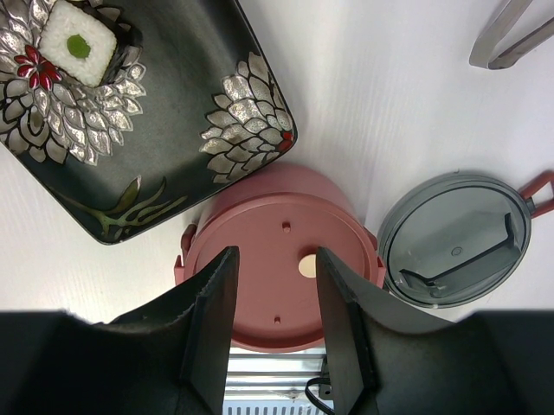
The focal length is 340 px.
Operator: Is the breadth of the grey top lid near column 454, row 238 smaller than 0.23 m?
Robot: yep
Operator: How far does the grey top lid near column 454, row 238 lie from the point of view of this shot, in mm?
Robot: ~314 mm
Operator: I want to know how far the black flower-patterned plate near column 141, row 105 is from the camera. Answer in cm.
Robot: ~25.1 cm
